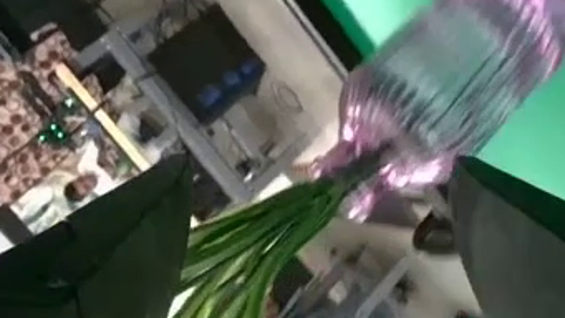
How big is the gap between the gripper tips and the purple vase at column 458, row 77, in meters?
0.124

